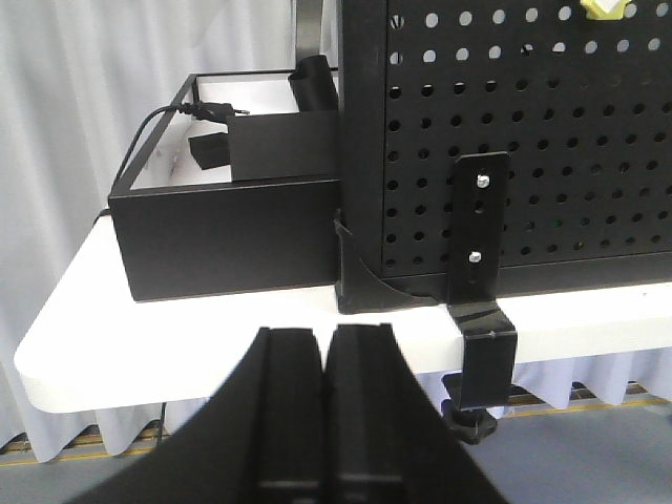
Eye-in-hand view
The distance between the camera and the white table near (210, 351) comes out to 0.289 meters.
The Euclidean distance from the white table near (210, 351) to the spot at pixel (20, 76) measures 0.829 meters.
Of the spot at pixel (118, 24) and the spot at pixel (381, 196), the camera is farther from the spot at pixel (118, 24).
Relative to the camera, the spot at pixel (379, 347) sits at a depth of 0.101 meters.
